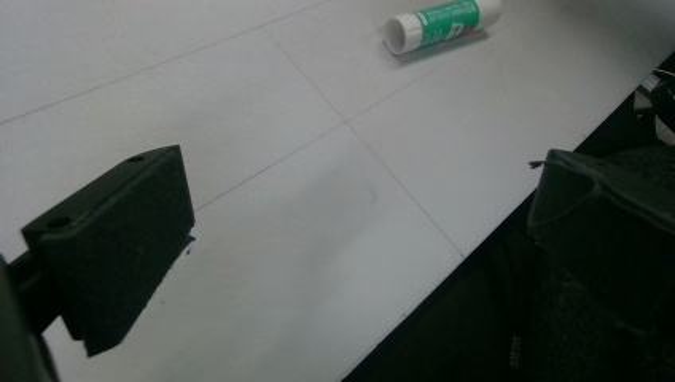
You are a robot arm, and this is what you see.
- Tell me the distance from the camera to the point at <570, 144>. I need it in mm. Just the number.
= 251
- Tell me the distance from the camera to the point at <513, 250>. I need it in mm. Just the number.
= 222
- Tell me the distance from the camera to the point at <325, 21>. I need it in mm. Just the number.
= 250
